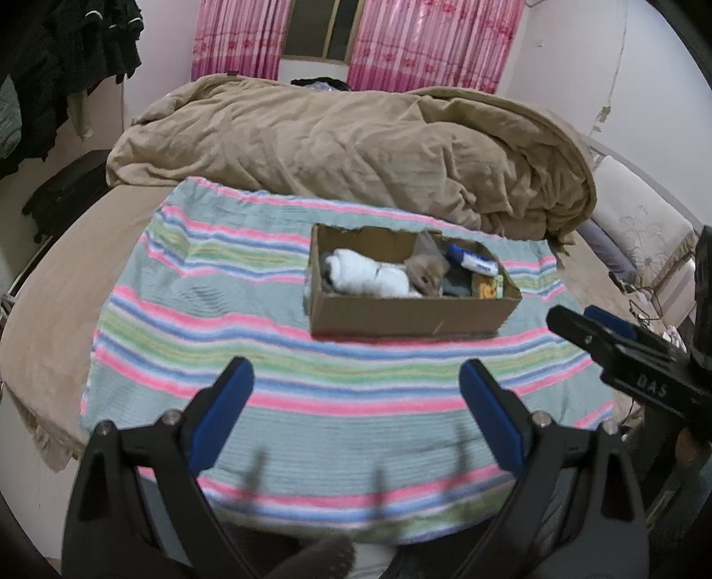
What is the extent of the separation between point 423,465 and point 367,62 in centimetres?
287.4

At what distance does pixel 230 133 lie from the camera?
0.456 m

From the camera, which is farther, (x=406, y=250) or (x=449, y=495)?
(x=406, y=250)

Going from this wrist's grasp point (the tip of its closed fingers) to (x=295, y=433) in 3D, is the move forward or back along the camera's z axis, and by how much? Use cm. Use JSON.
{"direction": "forward", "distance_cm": 7.7}

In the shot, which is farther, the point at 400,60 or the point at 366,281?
the point at 400,60

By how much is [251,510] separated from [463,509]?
208 mm

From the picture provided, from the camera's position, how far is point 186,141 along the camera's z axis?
0.442 metres

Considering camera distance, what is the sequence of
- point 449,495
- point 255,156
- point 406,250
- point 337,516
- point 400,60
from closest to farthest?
point 337,516
point 449,495
point 406,250
point 255,156
point 400,60

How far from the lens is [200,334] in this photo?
267mm

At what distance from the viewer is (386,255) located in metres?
0.368

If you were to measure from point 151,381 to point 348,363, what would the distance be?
210 millimetres

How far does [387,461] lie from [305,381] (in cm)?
10.8

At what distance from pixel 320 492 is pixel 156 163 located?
27.69 inches

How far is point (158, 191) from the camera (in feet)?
1.527

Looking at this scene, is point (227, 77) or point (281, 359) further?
point (227, 77)

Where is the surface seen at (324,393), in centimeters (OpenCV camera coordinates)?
(-2.7, 9.8, 23.9)

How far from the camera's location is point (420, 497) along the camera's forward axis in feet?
0.650

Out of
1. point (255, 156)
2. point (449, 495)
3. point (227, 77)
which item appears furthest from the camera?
point (227, 77)

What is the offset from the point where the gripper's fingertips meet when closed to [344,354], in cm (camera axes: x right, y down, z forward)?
(-1.0, 3.3, 14.4)

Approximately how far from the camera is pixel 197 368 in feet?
0.785

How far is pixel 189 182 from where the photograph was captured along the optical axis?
1.201 ft

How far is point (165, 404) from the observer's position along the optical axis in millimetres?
201

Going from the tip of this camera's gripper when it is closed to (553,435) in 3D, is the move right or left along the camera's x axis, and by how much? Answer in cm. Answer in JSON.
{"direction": "right", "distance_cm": 6.1}

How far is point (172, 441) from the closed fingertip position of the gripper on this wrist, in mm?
91

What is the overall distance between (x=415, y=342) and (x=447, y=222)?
307mm

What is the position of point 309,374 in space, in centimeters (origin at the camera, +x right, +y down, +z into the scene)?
(-4.2, 8.2, 24.9)

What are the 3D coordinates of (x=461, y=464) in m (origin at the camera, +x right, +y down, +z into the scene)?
(0.111, 0.181, 0.223)
